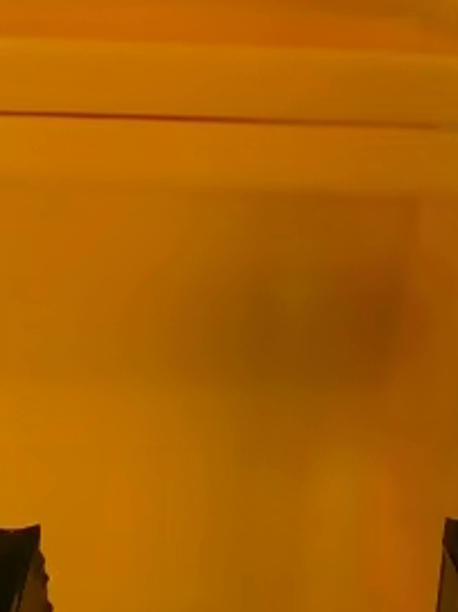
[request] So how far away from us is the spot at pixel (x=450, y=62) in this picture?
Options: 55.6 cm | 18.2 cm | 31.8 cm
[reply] 18.2 cm
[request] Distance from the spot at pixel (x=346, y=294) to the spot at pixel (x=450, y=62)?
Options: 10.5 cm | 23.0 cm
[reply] 10.5 cm
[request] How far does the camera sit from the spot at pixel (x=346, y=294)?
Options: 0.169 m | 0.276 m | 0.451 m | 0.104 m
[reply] 0.276 m
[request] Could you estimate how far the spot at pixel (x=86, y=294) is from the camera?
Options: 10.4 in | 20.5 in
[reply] 10.4 in
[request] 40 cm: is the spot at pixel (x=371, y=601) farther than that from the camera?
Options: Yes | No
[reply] No
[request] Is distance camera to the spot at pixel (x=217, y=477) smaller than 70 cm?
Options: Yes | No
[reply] Yes
